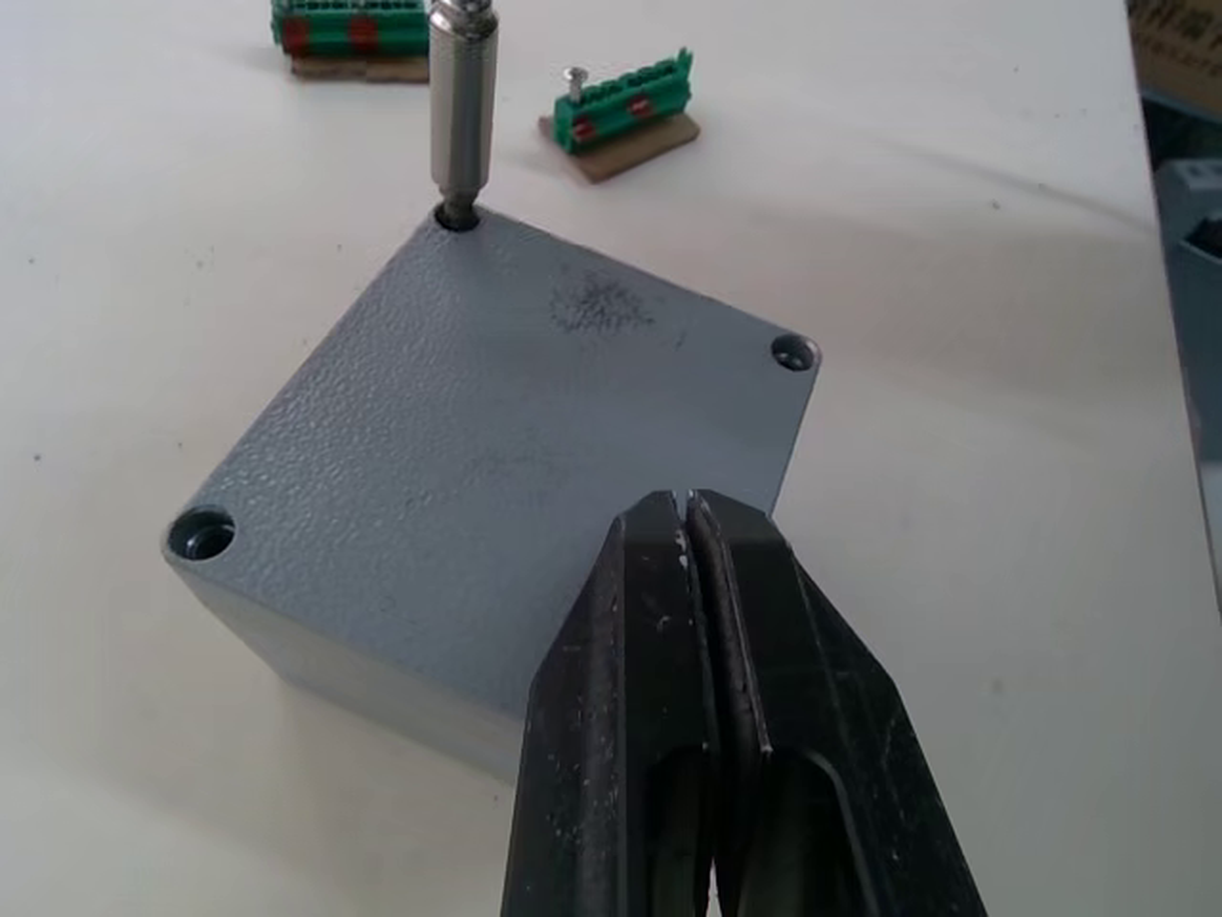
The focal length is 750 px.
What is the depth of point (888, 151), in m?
0.246
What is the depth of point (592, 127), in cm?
21.2
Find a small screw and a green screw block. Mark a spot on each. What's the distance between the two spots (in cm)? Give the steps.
Small screw: pixel (575, 75), depth ≈ 20.3 cm
Green screw block: pixel (652, 94), depth ≈ 21.9 cm
Difference across the image ≈ 2.2 cm
Depth difference = 21.9 − 20.3 = 1.6 cm
Straight-line distance = √(difference across the image² + depth difference²) = √(2.2² + 1.6²) = 2.7 cm
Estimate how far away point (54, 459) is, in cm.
15.0
